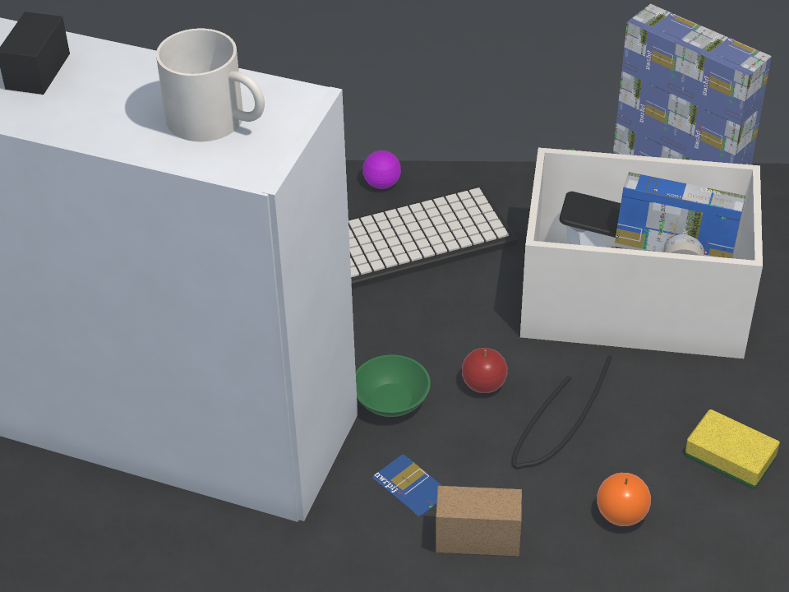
Straight-line distance, point 498,7 to the box at 677,214: six feet.
From where the picture was taken, the sponge at 731,448 is about six feet away.
Between point 498,7 and point 713,136, the one closer to the camera is point 713,136.
Point 500,358 has a depth from the camera of seven feet.
